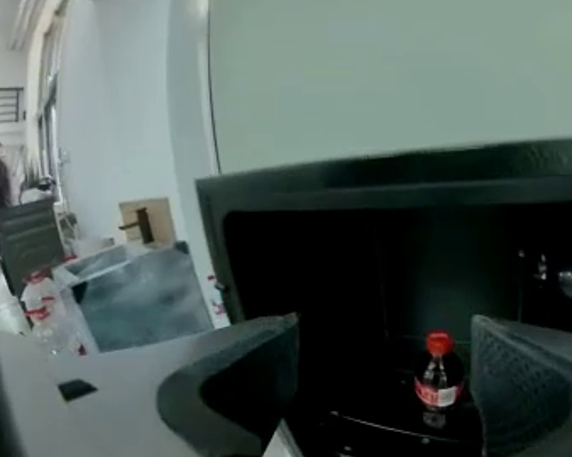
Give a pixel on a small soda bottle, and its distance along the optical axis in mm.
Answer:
[435, 383], 269 mm

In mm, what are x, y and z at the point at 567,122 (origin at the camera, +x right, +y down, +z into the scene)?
(844, -321, 427)

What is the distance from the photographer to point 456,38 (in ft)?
1.838

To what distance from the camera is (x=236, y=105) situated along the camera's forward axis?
1.154 meters

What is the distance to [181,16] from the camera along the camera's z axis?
1.057 metres

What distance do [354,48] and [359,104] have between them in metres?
0.213

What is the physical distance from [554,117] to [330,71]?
2.669ft

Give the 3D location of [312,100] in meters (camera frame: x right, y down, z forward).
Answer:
(0.079, -0.491, 0.928)

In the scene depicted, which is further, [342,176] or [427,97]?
[427,97]

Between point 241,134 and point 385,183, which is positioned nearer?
point 385,183

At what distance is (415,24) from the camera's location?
24.47 inches

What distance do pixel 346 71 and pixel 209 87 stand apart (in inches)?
29.32

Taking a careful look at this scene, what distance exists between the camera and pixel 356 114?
0.843 meters

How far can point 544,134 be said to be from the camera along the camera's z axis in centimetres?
48.8

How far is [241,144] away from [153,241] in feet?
2.126

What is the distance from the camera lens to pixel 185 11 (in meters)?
1.063

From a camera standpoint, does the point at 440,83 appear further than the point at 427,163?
Yes

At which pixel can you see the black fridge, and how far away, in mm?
(401, 261), 471 mm

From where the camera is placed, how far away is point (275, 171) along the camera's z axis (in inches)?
7.73
